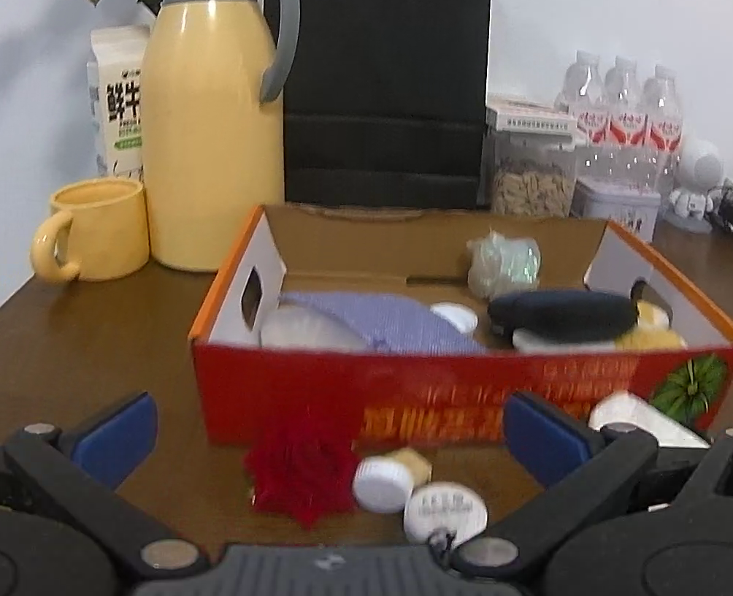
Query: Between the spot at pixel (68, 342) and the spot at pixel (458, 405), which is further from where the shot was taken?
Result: the spot at pixel (68, 342)
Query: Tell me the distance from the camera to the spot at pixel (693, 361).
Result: 28.0 cm
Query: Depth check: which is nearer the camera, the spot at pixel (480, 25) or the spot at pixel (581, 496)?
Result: the spot at pixel (581, 496)
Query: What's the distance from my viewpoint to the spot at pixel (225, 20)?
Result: 42.0 cm
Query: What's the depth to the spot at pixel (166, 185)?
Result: 47.0 cm
